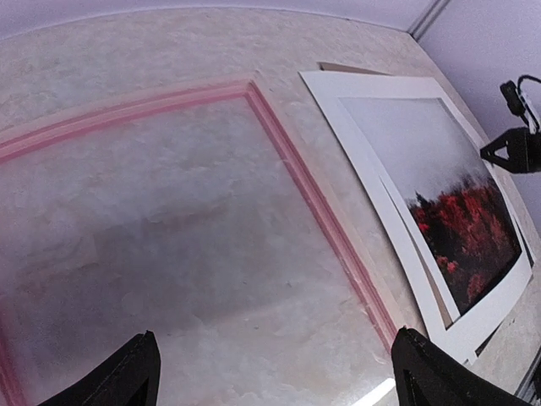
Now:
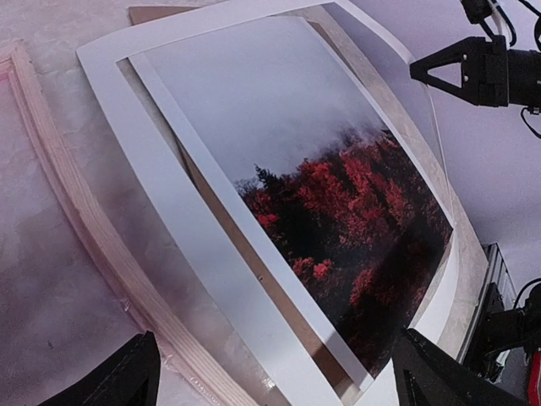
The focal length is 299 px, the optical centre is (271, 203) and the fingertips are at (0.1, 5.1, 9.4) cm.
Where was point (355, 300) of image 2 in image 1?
[470, 293]
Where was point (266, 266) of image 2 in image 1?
[423, 257]
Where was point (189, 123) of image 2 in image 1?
[376, 156]
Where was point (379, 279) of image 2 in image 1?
[484, 284]
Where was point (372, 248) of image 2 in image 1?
[481, 260]
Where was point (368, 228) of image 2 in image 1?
[479, 247]
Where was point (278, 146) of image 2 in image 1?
[426, 180]
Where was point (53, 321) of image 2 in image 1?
[293, 270]
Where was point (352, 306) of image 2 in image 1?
[468, 297]
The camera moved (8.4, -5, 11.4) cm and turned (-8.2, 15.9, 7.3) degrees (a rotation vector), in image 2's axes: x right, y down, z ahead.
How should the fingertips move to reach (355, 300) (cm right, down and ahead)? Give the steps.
In image 1: (470, 293)
Lens distortion: too large to triangulate
Depth ≈ 24.8 cm
Right of the camera ≈ 7.4 cm
Down from the camera ≈ 8.6 cm
From the fingertips = (right, down, depth) − fingertips = (7.4, 8.6, 24.8) − (0.1, 5.1, 9.4) = (7.3, 3.5, 15.4) cm
Would closing now pinch that exact spot? no
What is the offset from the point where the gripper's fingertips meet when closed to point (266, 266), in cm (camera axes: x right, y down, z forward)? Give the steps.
In image 1: (423, 257)
Lens distortion: significant, but it mostly cancels in the depth
Corrected for the turn = (423, 257) rotated by (8.2, -15.9, -7.3) degrees = (331, 198)
Shift in y = 198 − 266 = -68 px
Pixels from centre = 198 − 203 = -5 px
Depth = (focal length × move down − pixels from centre × move ahead) / shift = (299 × (-5) − (-5) × 11.4) / (-68) = (-1495 − (-57)) / (-68) = -1438 / (-68) = 21.1 cm
Right of the camera = (x − centre x) × depth / focal length = (266 − 271) × 21.1 / 299 = -0.4 cm
Down from the camera = (y − centre y) × depth / focal length = (266 − 203) × 21.1 / 299 = 4.4 cm
From the fingertips = (right, down, depth) − fingertips = (-0.4, 4.4, 21.1) − (0.1, 5.1, 9.4) = (-0.5, -0.7, 11.7) cm
Would closing now pinch that exact spot? no
